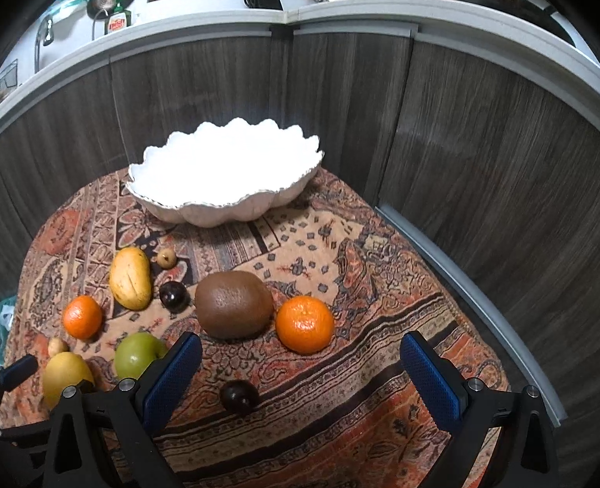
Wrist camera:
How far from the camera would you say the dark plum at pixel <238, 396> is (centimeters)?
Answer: The depth is 13.5 centimeters.
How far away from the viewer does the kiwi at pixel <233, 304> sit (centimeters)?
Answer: Close to 16.7 centimeters.
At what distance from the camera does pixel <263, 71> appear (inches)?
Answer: 20.1 inches from the camera.
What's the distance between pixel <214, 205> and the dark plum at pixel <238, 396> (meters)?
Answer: I get 0.170 meters.
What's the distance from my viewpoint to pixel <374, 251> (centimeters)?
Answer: It's roughly 27.0 centimeters from the lens.
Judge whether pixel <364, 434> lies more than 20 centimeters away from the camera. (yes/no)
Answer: no
